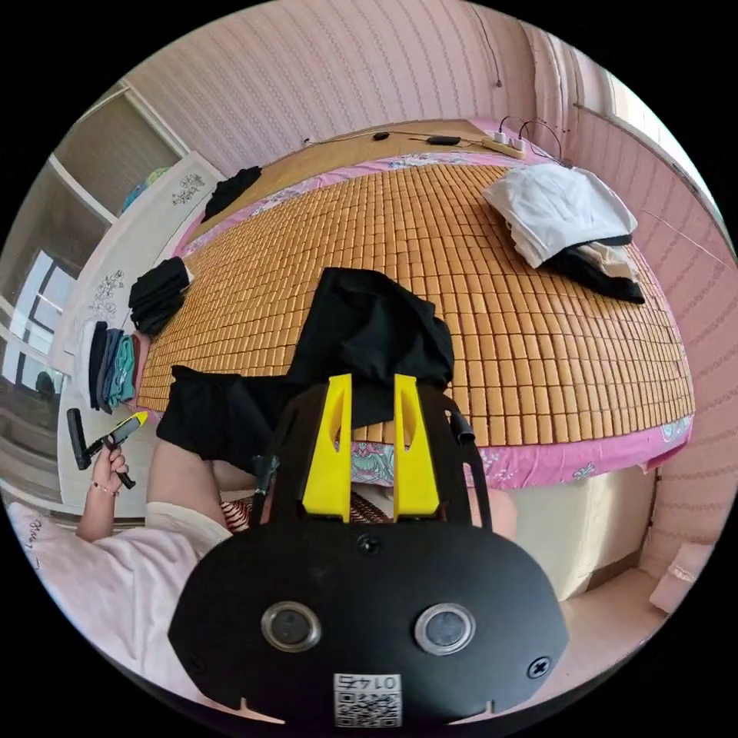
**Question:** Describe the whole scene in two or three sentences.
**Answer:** A black gripper with yellow jaws points towards a black garment on a bed covered with a mat of small brown tiles. Piles of folded clothes lie along the left side, and a heap of white, black and beige clothing sits at the far right. A person in a light-coloured top sits at the left, holding another gripper-like tool with a yellow tip, in a room with pink patterned walls.

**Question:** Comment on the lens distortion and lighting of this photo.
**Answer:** Strong circular fisheye distortion, with bright indoor light.

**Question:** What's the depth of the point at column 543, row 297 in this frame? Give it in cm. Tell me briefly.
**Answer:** Roughly 30.4 cm from the viewpoint.

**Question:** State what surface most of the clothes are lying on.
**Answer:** They are lying on a bed topped with a mat of small brown tiles.

